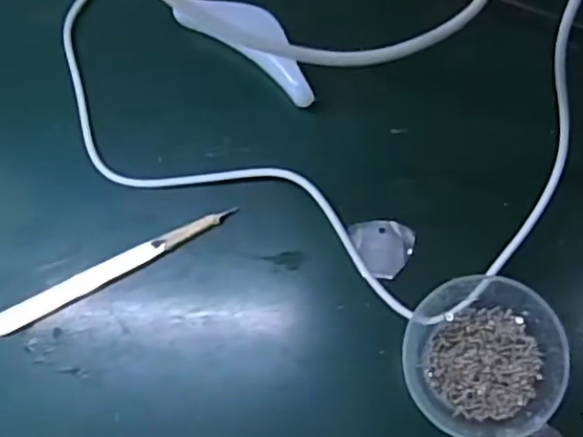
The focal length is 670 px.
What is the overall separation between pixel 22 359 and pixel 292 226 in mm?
142

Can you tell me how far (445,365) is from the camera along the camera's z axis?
288mm

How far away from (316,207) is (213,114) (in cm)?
7.8

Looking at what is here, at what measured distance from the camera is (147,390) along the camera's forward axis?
32.4cm

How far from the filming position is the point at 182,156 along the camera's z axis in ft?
1.164

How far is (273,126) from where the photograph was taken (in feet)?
1.167

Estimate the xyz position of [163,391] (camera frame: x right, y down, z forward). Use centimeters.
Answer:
(-6.0, 8.1, 32.4)

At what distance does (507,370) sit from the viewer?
0.278 meters

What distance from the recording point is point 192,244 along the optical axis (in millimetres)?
337

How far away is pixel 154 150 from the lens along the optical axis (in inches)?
13.99

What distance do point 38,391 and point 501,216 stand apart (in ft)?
0.769

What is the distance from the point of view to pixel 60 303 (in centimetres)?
33.9

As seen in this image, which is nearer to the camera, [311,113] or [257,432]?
[257,432]

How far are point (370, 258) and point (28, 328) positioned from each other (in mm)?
168

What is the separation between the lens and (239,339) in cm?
32.4

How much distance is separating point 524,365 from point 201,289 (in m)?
0.155

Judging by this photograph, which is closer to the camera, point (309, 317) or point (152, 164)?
point (309, 317)

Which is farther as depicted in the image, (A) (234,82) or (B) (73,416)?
(A) (234,82)

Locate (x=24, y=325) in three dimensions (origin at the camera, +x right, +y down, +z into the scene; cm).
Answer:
(-12.7, 5.1, 33.9)

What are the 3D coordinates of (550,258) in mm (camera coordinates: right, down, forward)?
(124, 19, 310)

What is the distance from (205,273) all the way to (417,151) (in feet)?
0.402
